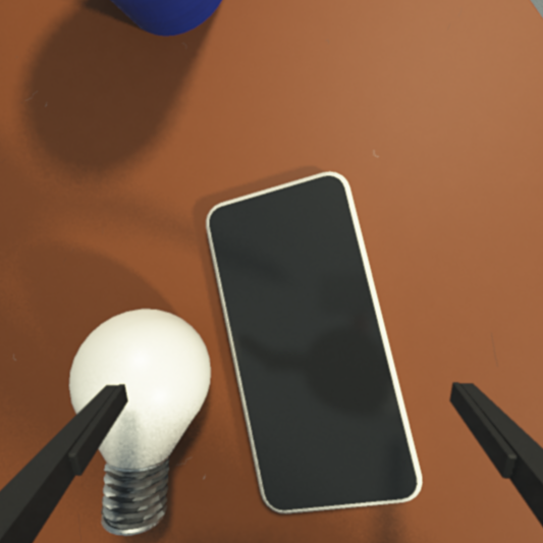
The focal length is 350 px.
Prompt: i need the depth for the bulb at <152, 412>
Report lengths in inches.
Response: 4.8 inches

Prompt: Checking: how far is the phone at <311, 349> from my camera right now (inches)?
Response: 5.9 inches

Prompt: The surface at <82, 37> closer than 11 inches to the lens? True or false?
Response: True

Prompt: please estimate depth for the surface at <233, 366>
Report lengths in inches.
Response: 6.5 inches

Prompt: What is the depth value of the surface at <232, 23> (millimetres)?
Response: 177 millimetres

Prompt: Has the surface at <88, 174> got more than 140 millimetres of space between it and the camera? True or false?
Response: True

